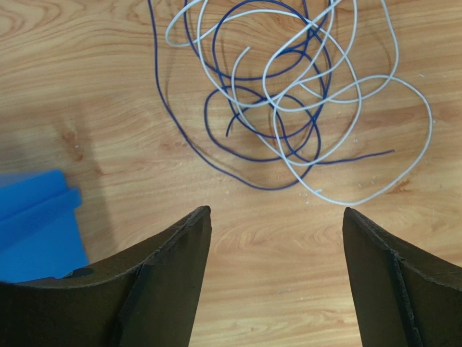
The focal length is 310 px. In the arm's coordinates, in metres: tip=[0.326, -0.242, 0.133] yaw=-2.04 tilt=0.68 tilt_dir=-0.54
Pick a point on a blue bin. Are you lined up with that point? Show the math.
Blue bin: pixel (24, 246)
Where the gripper would land, going straight down: (270, 171)
Error right in the image ≈ -0.164 m
Error up in the image ≈ -0.039 m
Image right, in the arm's axes = (cos(yaw), sin(yaw)) = (cos(-2.04), sin(-2.04)) = (-0.452, -0.892)
Image up, in the arm's axes = (-sin(yaw), cos(yaw)) = (0.892, -0.452)
Move = error right * image right + error up * image up = -0.164 * (-0.452, -0.892) + (-0.039) * (0.892, -0.452) = (0.039, 0.164) m
Goal = tip + move = (0.326, -0.242) + (0.039, 0.164) = (0.365, -0.078) m
Distance to move = sqrt(0.039^2 + 0.164^2) = 0.169 m
Lined up (within 0.02 m)? 0.169 >= 0.02, so no
